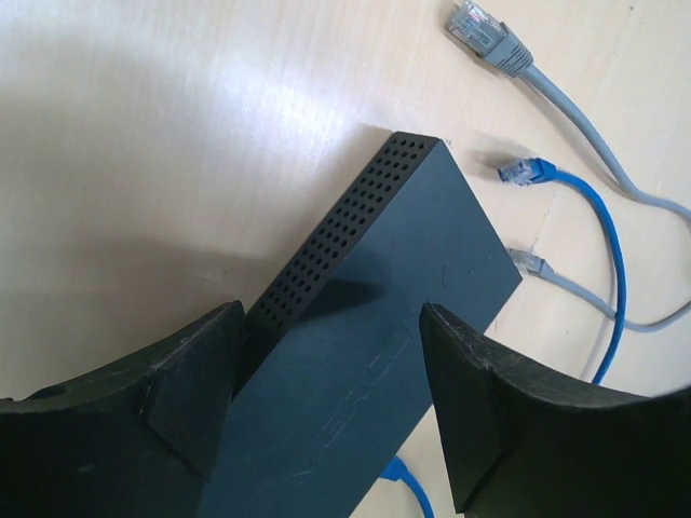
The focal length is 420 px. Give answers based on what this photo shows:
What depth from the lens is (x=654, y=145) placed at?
296 mm

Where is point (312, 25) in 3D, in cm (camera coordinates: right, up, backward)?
(-1.1, 7.6, -13.4)

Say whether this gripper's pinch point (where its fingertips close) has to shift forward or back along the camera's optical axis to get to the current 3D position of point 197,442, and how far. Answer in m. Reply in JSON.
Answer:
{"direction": "back", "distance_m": 0.045}

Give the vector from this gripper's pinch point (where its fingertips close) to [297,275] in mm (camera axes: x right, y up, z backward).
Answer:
(-12, 12, -1)

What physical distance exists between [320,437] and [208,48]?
142 millimetres

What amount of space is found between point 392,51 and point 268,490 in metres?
0.171

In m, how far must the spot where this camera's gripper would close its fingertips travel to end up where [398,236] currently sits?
0.036

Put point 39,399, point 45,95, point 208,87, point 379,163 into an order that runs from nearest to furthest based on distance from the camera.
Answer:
1. point 39,399
2. point 45,95
3. point 208,87
4. point 379,163

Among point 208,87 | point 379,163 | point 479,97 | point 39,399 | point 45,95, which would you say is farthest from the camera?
point 479,97

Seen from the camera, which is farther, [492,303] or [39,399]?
[492,303]

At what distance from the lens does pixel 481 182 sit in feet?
0.672

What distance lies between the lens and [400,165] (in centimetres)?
15.1

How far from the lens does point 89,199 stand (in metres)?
0.115

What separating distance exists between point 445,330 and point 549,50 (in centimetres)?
16.5

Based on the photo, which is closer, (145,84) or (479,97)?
(145,84)

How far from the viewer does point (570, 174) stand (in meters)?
0.239

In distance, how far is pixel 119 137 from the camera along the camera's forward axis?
0.115 metres

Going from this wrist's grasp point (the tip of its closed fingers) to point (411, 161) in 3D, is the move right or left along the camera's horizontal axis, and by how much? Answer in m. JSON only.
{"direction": "right", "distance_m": 0.028}

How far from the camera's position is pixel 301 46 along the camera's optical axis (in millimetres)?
134

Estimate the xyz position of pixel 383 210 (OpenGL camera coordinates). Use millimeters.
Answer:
(12, 18, -144)

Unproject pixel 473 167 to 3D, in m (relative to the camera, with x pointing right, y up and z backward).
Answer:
(0.059, 0.046, -0.198)

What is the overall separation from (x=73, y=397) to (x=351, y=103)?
12.3 cm

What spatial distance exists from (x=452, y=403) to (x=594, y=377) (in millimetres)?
329

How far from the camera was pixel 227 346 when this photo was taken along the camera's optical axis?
0.130 m

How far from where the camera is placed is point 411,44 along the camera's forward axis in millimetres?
156

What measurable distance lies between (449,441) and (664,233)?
0.361 metres

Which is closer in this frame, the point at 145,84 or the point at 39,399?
the point at 39,399
